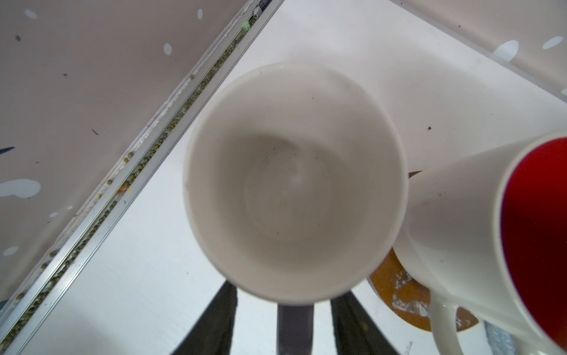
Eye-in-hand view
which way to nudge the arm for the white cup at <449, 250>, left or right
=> right
